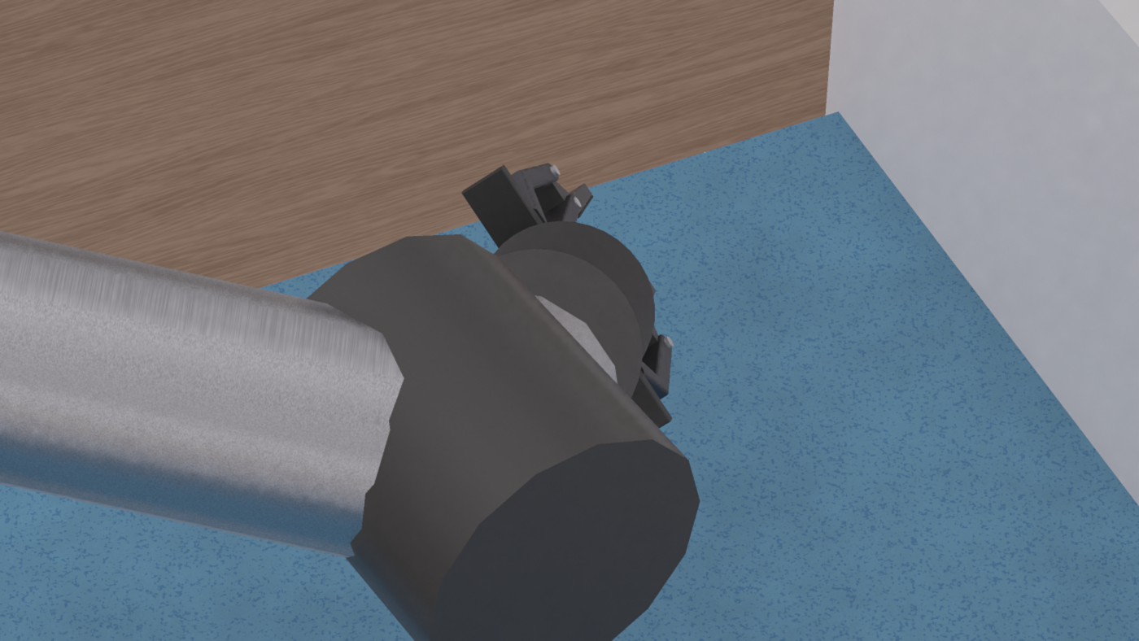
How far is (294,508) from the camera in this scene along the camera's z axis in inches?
48.86

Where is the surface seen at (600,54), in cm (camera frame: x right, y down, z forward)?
(2.4, -20.9, 308.3)

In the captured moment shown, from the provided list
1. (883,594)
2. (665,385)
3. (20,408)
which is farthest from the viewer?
(883,594)

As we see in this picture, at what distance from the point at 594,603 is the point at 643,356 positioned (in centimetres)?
26.7

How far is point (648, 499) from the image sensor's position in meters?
1.250

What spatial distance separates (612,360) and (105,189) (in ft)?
5.453

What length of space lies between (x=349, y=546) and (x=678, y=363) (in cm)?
49.4

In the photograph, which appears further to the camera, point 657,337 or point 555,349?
point 657,337

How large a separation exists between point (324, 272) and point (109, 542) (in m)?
0.184

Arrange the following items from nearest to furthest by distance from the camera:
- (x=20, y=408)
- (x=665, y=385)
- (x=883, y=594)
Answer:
(x=20, y=408) < (x=665, y=385) < (x=883, y=594)

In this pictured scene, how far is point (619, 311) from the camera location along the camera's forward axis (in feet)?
4.555

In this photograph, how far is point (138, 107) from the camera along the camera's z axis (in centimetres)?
303.3

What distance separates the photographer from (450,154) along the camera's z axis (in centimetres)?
299.9

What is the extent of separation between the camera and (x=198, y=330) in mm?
1232

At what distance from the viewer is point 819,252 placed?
1783 millimetres

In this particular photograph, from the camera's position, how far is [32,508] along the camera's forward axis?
65.59 inches

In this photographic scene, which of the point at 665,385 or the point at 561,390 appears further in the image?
the point at 665,385

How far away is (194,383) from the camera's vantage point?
122.6cm

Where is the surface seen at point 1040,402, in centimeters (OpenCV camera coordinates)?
(20.6, 3.6, 171.7)

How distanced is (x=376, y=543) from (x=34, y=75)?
1872 mm

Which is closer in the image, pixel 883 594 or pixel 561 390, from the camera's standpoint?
pixel 561 390

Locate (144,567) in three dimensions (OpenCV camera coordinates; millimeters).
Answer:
(-178, 103, 1643)

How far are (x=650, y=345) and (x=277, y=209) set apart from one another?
144.9cm
